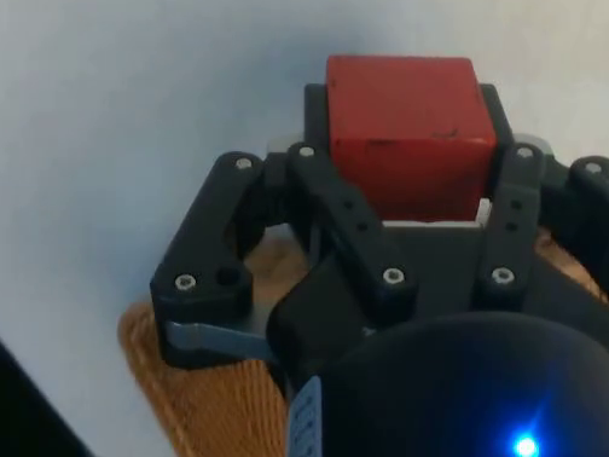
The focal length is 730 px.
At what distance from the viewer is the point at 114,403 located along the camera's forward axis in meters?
0.556

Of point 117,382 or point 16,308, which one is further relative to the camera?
point 117,382

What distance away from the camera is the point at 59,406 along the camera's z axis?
1.853ft

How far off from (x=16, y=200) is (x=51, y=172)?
3.3cm

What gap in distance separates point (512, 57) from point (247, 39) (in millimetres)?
119

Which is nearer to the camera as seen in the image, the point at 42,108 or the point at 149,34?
the point at 149,34

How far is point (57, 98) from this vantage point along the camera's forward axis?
1.172 ft

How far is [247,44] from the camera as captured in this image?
330 mm

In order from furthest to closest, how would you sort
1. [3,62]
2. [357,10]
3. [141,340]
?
[141,340], [3,62], [357,10]

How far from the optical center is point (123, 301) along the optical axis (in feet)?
1.536

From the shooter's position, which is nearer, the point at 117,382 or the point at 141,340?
the point at 141,340

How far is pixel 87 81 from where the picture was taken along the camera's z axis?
1.146ft

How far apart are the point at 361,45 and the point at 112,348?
289mm

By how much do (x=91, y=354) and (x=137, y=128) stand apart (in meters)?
0.209

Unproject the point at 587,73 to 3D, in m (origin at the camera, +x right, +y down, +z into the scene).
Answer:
(0.127, -0.070, 0.330)

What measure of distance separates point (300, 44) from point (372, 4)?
0.121 ft

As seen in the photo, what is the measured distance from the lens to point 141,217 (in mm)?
412

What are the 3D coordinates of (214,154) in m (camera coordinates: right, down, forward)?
(-0.046, -0.038, 0.376)

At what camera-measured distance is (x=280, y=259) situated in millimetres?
394

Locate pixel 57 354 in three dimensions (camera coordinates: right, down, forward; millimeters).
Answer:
(-171, 87, 515)

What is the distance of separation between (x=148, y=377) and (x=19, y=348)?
0.148m

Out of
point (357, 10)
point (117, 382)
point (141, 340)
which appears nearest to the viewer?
point (357, 10)

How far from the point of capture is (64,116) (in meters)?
0.365
